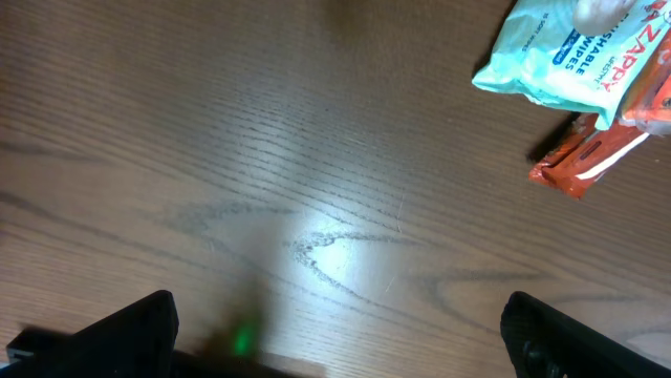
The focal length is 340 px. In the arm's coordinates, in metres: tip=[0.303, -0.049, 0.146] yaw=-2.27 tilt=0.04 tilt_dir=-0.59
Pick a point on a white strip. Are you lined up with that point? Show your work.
White strip: at (613, 158)
Where the gripper would land: (339, 145)
Gap right in the picture ≈ 0.175 m
Gap up in the picture ≈ 0.002 m
Picture right, in the arm's axes = (cos(yaw), sin(yaw)) = (cos(-2.27), sin(-2.27)) = (-0.644, -0.765)
Picture up, in the arm's axes = (-sin(yaw), cos(yaw)) = (0.765, -0.644)
Move = gap right * picture right + gap up * picture up = 0.175 * (-0.644, -0.765) + 0.002 * (0.765, -0.644) = (-0.111, -0.135) m
Target = tip + move = (0.303, -0.049) + (-0.111, -0.135) = (0.192, -0.184) m
Length of the move = sqrt((-0.111)^2 + (-0.135)^2) = 0.175 m
Lined up (within 0.02 m)? 0.175 >= 0.02, so no
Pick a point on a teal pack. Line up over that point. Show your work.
Teal pack: at (571, 69)
Where the gripper would land: (339, 145)
Gap right in the picture ≈ 0.126 m
Gap up in the picture ≈ 0.055 m
Picture right, in the arm's axes = (cos(yaw), sin(yaw)) = (cos(-2.27), sin(-2.27)) = (-0.644, -0.765)
Picture up, in the arm's axes = (-sin(yaw), cos(yaw)) = (0.765, -0.644)
Move = gap right * picture right + gap up * picture up = 0.126 * (-0.644, -0.765) + 0.055 * (0.765, -0.644) = (-0.039, -0.132) m
Target = tip + move = (0.303, -0.049) + (-0.039, -0.132) = (0.264, -0.181) m
Length of the move = sqrt((-0.039)^2 + (-0.132)^2) = 0.138 m
Lined up already (within 0.02 m)? 0.138 >= 0.02, so no
